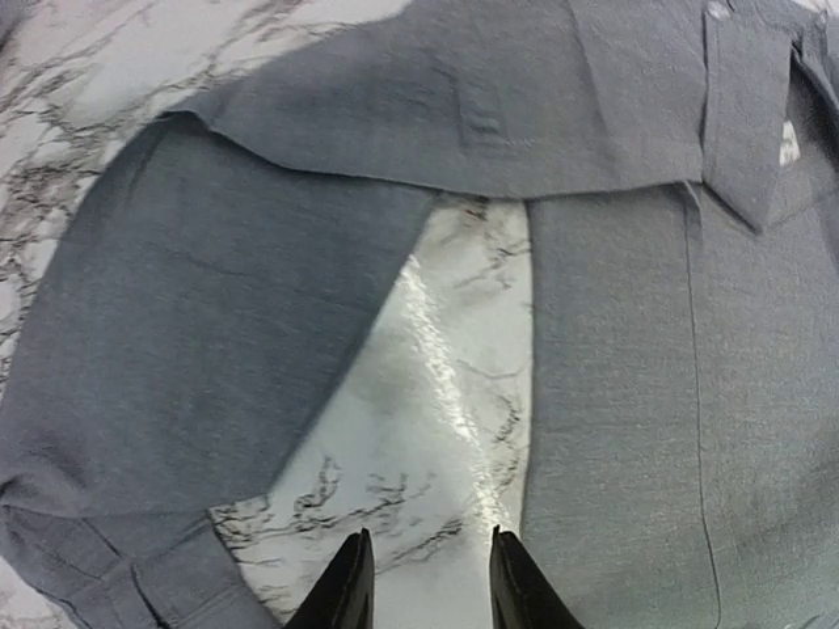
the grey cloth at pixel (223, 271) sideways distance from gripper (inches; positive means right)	-3.5
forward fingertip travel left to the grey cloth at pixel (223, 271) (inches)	4.3
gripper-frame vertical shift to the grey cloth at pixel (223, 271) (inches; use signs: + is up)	1.3
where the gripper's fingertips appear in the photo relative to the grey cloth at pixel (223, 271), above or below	below
